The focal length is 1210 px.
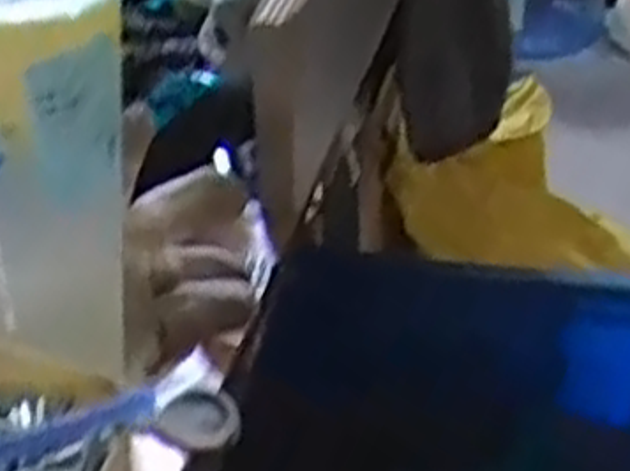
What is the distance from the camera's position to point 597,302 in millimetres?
769

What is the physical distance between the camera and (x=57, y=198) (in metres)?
0.42

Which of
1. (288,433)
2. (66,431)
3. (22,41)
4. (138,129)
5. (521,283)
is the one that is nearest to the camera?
(22,41)

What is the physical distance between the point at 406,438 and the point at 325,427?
0.06 m

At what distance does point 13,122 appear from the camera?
39.9 centimetres

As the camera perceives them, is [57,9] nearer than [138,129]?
Yes

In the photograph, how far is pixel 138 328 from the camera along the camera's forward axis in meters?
0.52

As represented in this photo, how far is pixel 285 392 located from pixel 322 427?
3.6cm

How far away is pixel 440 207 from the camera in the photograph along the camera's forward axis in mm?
1315

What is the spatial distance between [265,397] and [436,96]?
257 mm

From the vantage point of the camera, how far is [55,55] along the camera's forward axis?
0.39m

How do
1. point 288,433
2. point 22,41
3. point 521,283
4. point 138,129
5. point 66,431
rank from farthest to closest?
point 288,433 > point 521,283 > point 138,129 > point 66,431 > point 22,41

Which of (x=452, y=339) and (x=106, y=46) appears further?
(x=452, y=339)

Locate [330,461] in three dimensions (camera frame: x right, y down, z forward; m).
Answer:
(0.011, 0.158, 0.845)

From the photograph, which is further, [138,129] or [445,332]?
[445,332]

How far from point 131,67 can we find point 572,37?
1.87 m

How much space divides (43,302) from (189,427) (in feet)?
0.28

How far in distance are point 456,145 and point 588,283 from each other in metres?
0.20

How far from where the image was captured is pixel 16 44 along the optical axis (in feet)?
1.24

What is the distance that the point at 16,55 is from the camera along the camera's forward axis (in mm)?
382

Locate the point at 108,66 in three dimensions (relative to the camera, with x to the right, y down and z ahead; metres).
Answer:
(-0.071, -0.058, 0.418)

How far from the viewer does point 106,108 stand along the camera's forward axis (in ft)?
1.40

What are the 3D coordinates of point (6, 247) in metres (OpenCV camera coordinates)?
(-0.108, 0.004, 0.428)
